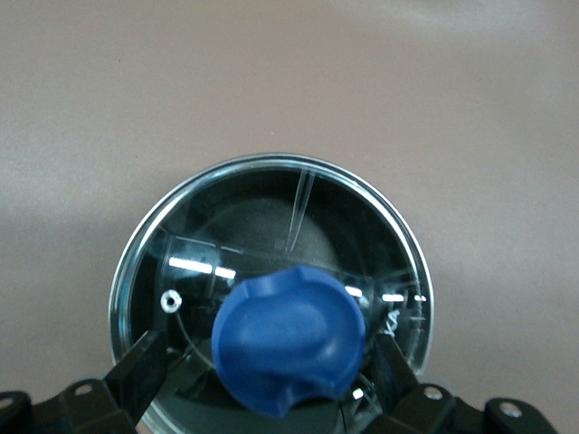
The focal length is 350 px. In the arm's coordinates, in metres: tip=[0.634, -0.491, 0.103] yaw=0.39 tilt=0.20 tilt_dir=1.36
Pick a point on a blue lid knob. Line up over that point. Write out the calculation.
Blue lid knob: pixel (289, 339)
Spot straight below the gripper: (270, 353)
Error right in the image ≈ 0.007 m
Error up in the image ≈ 0.013 m
Image right, in the arm's axes = (cos(yaw), sin(yaw)) = (cos(0.39), sin(0.39)) = (0.925, 0.380)
Image up, in the arm's axes = (-sin(yaw), cos(yaw)) = (-0.380, 0.925)
Move = error right × image right + error up × image up = 0.007 × (0.925, 0.380) + 0.013 × (-0.380, 0.925) = (0.002, 0.015) m
Goal = tip + move = (0.634, -0.491) + (0.002, 0.015) = (0.636, -0.476) m
Distance to move = √(0.002² + 0.015²) = 0.015 m
Already lined up (within 0.02 m)? 0.015 < 0.02, so yes
